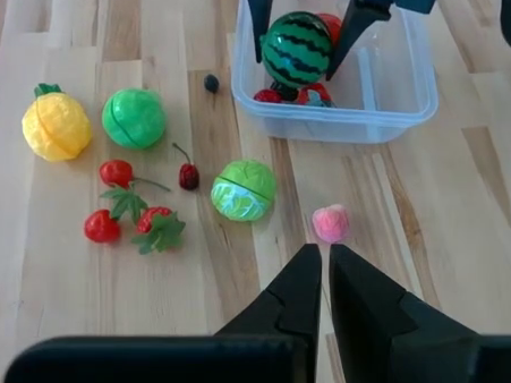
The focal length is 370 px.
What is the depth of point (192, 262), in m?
0.29
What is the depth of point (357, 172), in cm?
34.6
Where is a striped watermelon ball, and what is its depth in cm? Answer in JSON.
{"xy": [297, 51], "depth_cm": 29.8}
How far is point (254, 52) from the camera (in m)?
0.34
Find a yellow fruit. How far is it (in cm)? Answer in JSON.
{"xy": [57, 126], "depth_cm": 28.9}
